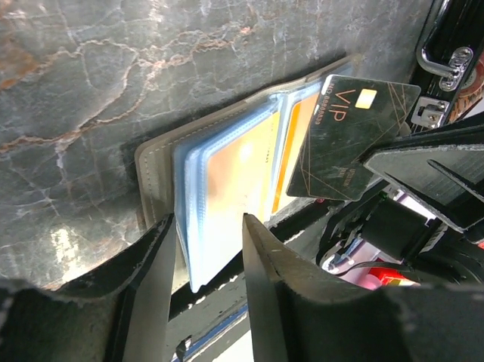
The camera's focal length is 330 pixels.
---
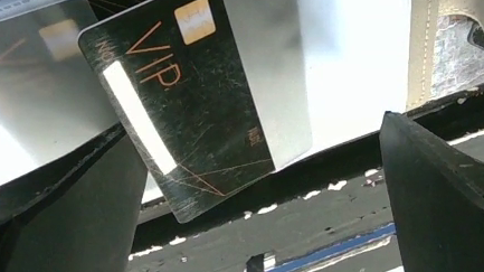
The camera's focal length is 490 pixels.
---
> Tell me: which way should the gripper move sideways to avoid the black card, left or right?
right
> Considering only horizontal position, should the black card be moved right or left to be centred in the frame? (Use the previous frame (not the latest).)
left
